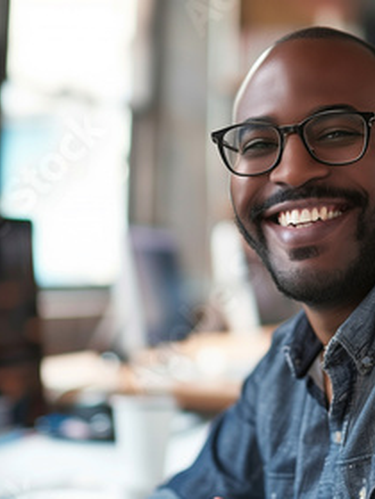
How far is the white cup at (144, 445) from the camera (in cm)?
140.4
